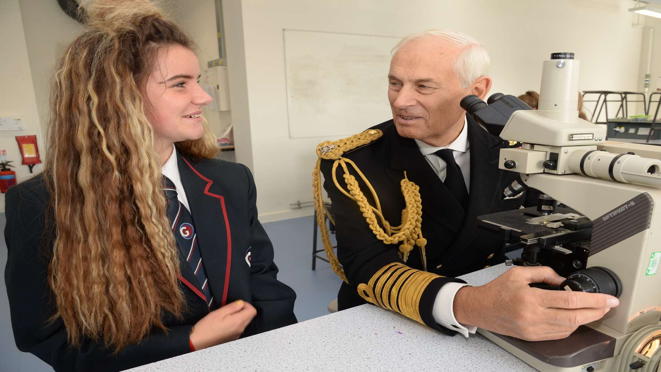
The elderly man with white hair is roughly 0.44 metres across.
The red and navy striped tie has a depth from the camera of 1.09 metres.
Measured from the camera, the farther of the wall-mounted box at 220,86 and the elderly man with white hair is the wall-mounted box.
